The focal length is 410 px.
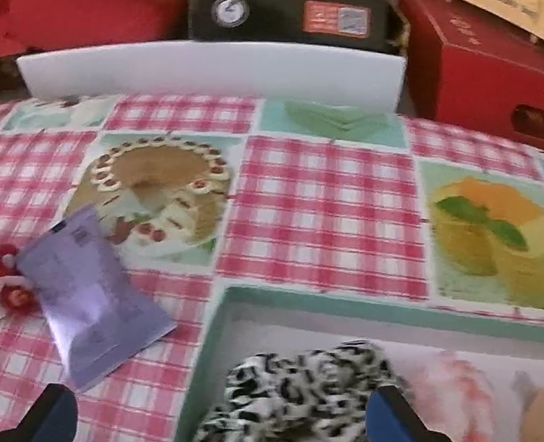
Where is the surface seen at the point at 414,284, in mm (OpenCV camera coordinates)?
(83, 34, 227)

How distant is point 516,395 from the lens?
179mm

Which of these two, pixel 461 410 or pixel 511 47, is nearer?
pixel 461 410

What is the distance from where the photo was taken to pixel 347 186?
0.28 m

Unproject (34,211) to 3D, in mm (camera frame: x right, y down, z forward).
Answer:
(-170, -11, 263)

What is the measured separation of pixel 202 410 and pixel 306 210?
14.0cm

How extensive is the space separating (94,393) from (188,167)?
166 millimetres

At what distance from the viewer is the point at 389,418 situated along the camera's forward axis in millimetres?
92

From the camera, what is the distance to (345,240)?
0.25 meters

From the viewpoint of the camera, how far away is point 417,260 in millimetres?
238

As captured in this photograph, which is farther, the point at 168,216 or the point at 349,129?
the point at 349,129

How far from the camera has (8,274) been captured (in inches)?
8.31

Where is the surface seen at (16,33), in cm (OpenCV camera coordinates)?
(-27.6, -22.6, 36.8)

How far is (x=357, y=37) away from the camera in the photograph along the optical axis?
34.7 centimetres

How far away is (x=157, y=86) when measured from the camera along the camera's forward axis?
1.264ft

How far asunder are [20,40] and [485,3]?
558mm

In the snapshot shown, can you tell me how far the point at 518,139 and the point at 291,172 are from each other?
0.28 metres

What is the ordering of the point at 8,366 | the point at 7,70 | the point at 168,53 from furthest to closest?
1. the point at 7,70
2. the point at 168,53
3. the point at 8,366

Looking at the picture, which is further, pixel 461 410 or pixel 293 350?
pixel 293 350

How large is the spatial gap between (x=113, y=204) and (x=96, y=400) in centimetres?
13.6

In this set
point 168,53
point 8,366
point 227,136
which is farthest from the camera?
point 168,53

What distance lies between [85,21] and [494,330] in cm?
42.6

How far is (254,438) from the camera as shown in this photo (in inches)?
5.04
